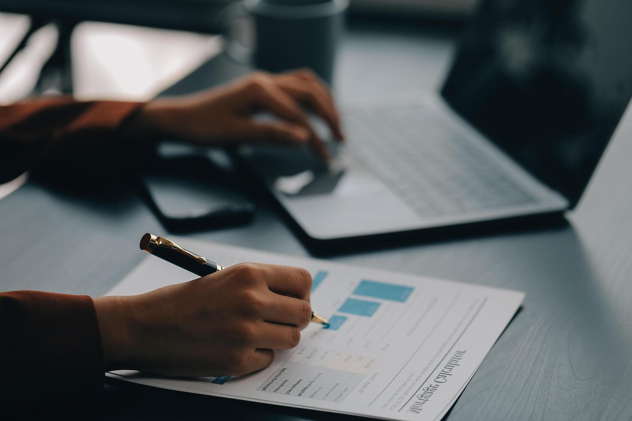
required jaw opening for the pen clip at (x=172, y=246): 0.4 centimetres
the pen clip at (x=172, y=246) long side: 4.0 centimetres
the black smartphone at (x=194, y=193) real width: 6.2 centimetres
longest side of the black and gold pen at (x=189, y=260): 12.8 centimetres
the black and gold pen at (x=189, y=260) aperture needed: 1.1 centimetres
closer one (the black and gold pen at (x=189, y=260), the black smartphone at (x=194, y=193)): The black and gold pen
